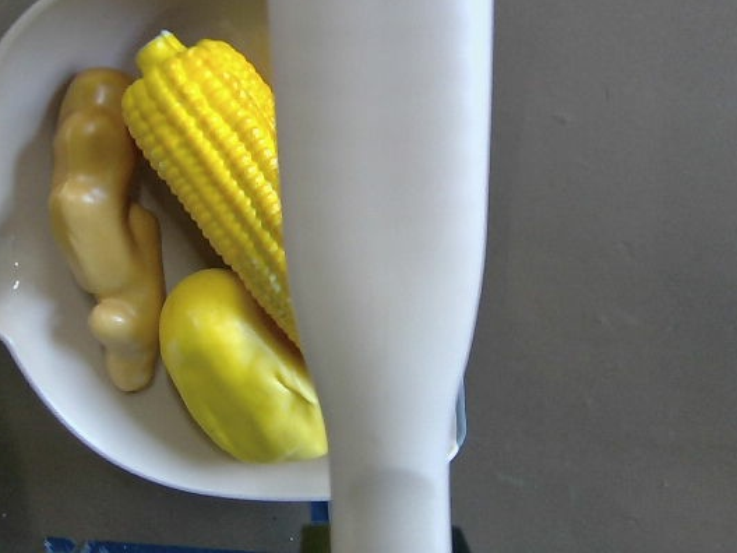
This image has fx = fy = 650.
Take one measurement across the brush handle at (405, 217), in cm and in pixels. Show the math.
Physical size ≈ 3.4 cm
Endpoints: (285, 217), (485, 217)
Apparent size = 485 - 285 = 200 px
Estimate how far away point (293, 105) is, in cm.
10.6
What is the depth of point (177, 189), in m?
0.244
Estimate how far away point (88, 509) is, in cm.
35.8
